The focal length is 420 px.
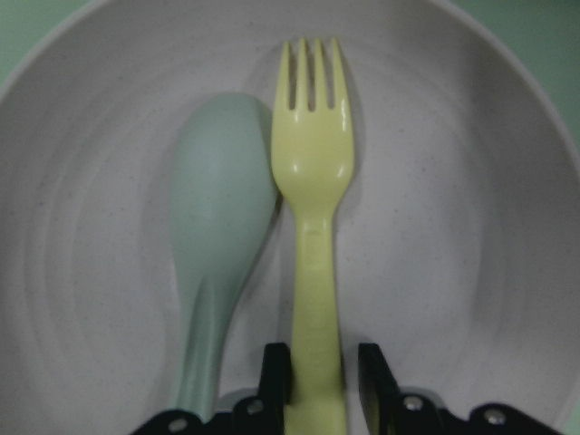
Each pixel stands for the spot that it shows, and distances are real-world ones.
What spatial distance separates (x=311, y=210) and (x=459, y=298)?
0.201 feet

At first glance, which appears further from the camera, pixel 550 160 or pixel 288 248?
pixel 288 248

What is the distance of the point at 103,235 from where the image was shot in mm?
145

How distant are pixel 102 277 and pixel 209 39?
0.288ft

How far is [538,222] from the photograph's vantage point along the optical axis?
130 mm

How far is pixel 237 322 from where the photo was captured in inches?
5.86

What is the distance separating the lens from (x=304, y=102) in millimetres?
129

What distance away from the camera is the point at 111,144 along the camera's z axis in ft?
0.454

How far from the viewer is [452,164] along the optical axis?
139mm

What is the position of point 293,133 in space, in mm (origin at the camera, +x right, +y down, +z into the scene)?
(1, -26, 129)

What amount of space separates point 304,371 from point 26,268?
3.84 inches

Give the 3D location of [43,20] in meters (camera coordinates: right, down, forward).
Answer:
(-0.082, -0.066, 0.138)

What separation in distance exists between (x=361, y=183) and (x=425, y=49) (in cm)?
4.5

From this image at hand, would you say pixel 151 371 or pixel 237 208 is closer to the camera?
pixel 237 208

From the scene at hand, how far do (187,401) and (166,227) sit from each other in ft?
0.201

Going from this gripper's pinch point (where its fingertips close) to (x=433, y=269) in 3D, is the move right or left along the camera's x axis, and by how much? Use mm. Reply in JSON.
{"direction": "right", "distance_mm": 37}

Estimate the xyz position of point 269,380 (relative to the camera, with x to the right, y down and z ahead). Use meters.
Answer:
(-0.007, 0.050, 0.130)

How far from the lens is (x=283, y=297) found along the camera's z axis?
148mm

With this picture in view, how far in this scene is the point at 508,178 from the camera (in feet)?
0.435

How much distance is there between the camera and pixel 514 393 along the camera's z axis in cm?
14.0

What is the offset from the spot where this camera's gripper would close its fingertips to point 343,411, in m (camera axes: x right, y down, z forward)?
(0.005, 0.007, -0.019)

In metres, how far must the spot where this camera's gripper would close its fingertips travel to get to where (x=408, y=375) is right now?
0.031
